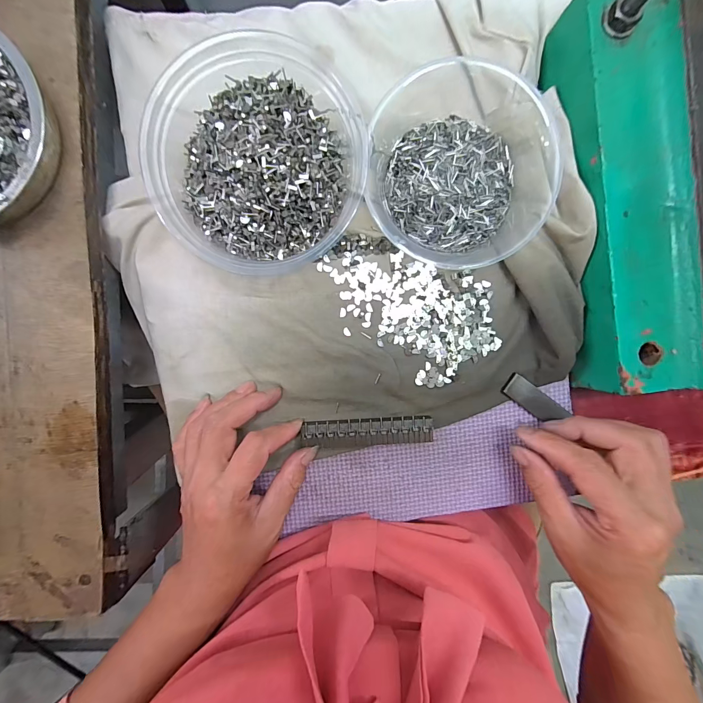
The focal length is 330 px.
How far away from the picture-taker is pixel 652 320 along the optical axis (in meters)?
0.21

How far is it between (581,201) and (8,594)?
464mm

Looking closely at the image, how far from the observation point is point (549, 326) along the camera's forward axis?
0.23m

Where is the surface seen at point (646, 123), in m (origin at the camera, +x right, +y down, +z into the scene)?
(0.179, -0.139, 0.204)

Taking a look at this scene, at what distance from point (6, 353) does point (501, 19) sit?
413 millimetres

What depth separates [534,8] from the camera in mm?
244

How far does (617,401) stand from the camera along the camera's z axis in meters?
0.27

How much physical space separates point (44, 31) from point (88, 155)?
0.07 meters

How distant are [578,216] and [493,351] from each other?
104mm

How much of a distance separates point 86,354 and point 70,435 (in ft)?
0.18

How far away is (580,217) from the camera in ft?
0.72

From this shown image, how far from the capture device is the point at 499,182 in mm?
232

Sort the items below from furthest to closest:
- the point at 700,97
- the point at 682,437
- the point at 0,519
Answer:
1. the point at 682,437
2. the point at 0,519
3. the point at 700,97

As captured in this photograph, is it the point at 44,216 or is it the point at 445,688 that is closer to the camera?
the point at 445,688

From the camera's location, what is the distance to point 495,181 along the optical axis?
0.23 m

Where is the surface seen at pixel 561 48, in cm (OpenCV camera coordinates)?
(14.4, -20.8, 23.0)

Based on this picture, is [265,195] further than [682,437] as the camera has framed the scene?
No

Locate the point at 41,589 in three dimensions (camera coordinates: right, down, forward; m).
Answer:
(-0.211, 0.162, 0.228)

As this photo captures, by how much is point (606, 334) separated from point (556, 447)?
8.2cm

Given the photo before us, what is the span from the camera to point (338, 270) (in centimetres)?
24.8

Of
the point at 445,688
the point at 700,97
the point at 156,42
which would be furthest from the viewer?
the point at 156,42

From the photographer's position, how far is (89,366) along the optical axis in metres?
0.22
